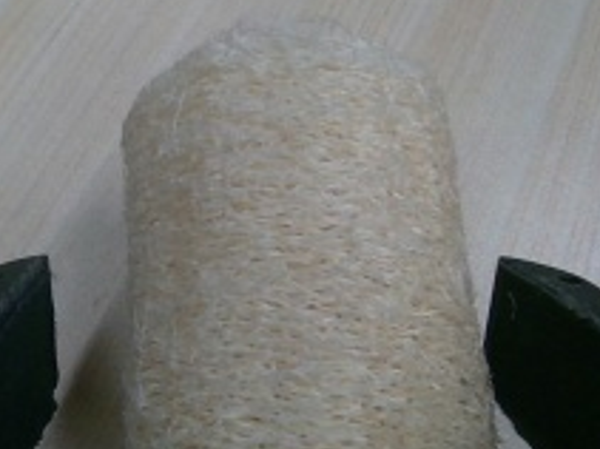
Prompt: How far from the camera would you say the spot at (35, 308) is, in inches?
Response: 3.1

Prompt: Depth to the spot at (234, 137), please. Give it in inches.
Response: 2.9

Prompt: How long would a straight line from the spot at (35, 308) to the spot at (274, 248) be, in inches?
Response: 1.4

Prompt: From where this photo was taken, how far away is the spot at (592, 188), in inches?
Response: 5.4

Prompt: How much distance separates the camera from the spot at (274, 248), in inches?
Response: 2.7

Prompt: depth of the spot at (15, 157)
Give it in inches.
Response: 4.8

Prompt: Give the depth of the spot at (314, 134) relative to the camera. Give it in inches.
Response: 3.0

